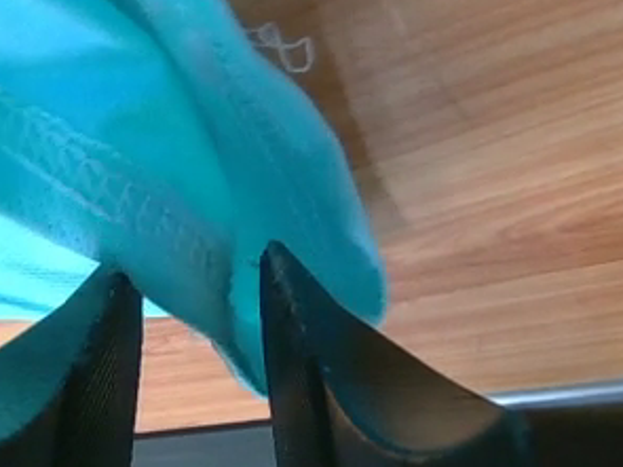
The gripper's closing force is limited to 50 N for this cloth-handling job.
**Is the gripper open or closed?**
Open, with a gap between the fingers.

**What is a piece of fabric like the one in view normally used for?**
Fabric like this is normally used for wiping, covering or wearing.

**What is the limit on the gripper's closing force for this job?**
The closing force is limited to 50 N.

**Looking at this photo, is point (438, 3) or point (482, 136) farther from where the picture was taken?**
Point (482, 136)

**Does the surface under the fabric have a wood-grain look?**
Yes, it has wood grain.

